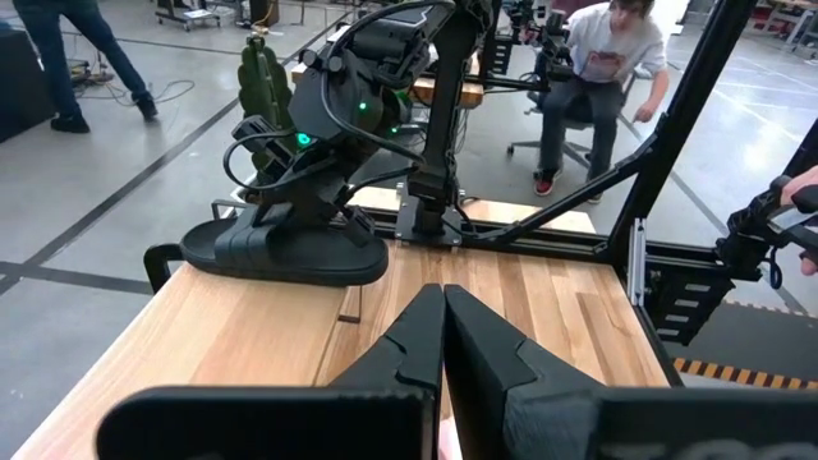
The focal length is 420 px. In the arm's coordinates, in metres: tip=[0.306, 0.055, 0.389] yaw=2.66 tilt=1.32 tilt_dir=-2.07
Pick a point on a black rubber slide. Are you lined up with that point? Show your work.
Black rubber slide: pixel (284, 252)
Where the gripper would land if lowered straight down: below the picture
Error right in the picture: about -0.148 m
Error up in the picture: about 0.321 m
Picture right, in the arm's axes = (cos(yaw), sin(yaw)) = (cos(2.66), sin(2.66)) = (-0.886, 0.463)
Picture up, in the arm's axes = (-sin(yaw), cos(yaw)) = (-0.463, -0.886)
Move = error right * picture right + error up * picture up = -0.148 * (-0.886, 0.463) + 0.321 * (-0.463, -0.886) = (-0.017, -0.353) m
Target = tip + move = (0.306, 0.055) + (-0.017, -0.353) = (0.289, -0.298) m
Distance to move = sqrt((-0.017)^2 + (-0.353)^2) = 0.353 m
Lined up (within 0.02 m)? 0.353 >= 0.02, so no
